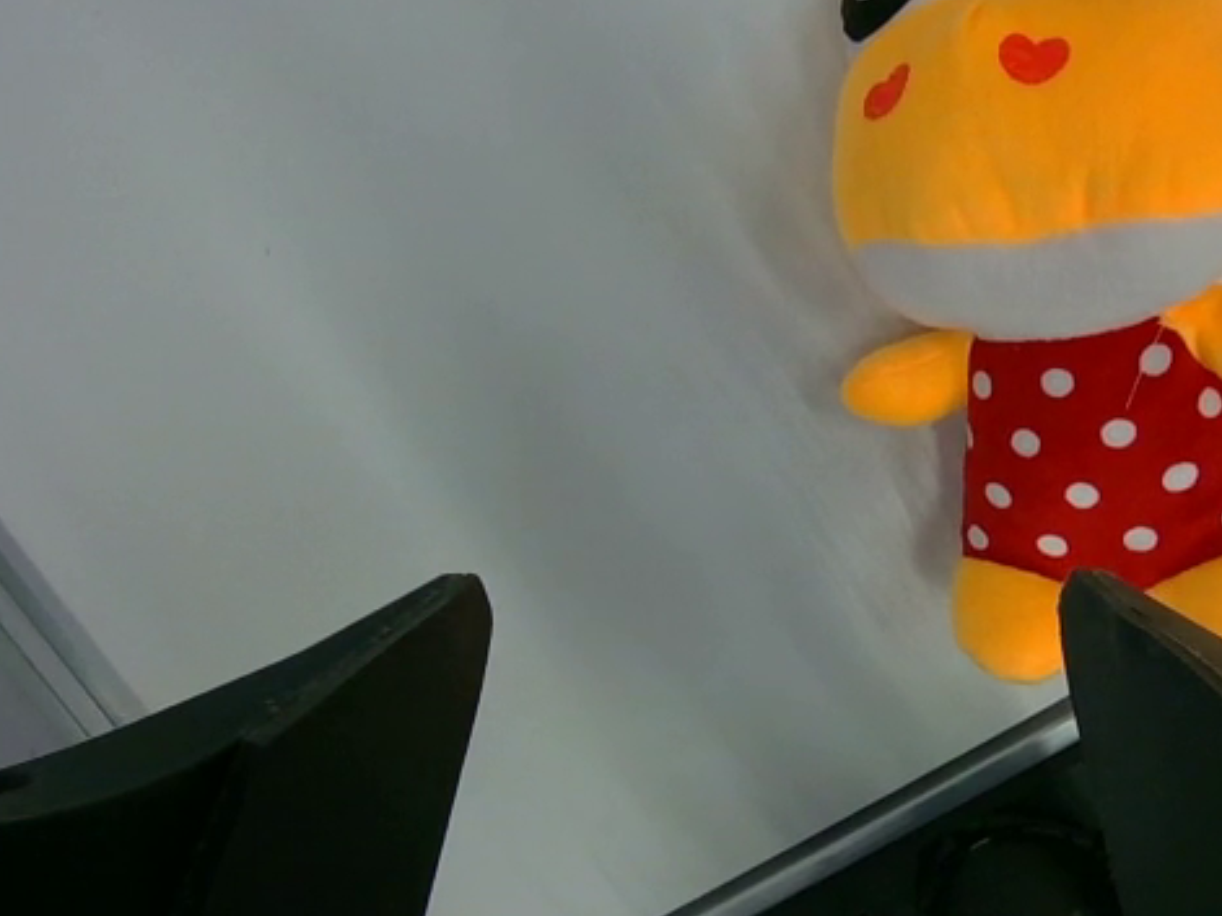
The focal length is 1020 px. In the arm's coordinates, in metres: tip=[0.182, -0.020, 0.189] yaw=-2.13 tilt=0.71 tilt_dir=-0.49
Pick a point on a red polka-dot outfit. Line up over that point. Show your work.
Red polka-dot outfit: pixel (1122, 460)
Where the gripper would land: (810, 441)
Offset right in the image ~ 0.081 m
Offset up in the image ~ 0.004 m
Image right, in the arm's axes = (cos(yaw), sin(yaw)) = (cos(-2.13), sin(-2.13)) = (-0.531, -0.848)
Image up, in the arm's axes = (-sin(yaw), cos(yaw)) = (0.848, -0.531)
Move = offset right * image right + offset up * image up = 0.081 * (-0.531, -0.848) + 0.004 * (0.848, -0.531) = (-0.040, -0.071) m
Goal = tip + move = (0.182, -0.020) + (-0.040, -0.071) = (0.142, -0.091) m
Distance to move = sqrt((-0.040)**2 + (-0.071)**2) = 0.081 m
Lined up already (within 0.02 m)? 0.081 >= 0.02, so no
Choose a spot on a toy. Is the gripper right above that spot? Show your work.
Toy: pixel (1057, 136)
Where the gripper would land: (810, 441)
Offset right in the image ~ 0.057 m
Offset up in the image ~ 0.078 m
Image right, in the arm's axes = (cos(yaw), sin(yaw)) = (cos(-2.13), sin(-2.13)) = (-0.531, -0.848)
Image up, in the arm's axes = (-sin(yaw), cos(yaw)) = (0.848, -0.531)
Move = offset right * image right + offset up * image up = 0.057 * (-0.531, -0.848) + 0.078 * (0.848, -0.531) = (0.036, -0.090) m
Goal = tip + move = (0.182, -0.020) + (0.036, -0.090) = (0.218, -0.110) m
Distance to move = sqrt(0.036**2 + (-0.090)**2) = 0.097 m
Lined up (within 0.02 m)? 0.097 >= 0.02, so no
